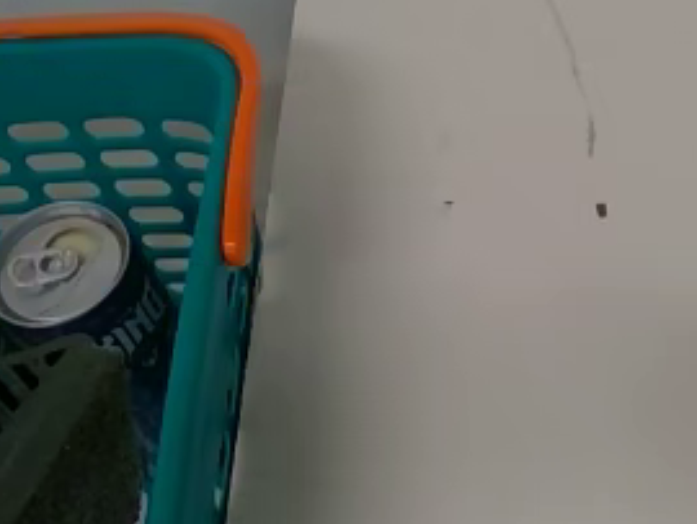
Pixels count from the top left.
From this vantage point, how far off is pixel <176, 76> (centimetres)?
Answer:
~40.9 centimetres.
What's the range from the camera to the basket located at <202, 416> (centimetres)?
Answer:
~29.4 centimetres.
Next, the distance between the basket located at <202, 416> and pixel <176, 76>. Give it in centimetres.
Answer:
~16.6 centimetres.
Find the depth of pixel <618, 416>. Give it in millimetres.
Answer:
~331 millimetres.
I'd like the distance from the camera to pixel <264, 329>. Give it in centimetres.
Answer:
~37.4 centimetres.
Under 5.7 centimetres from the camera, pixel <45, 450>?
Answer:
No.
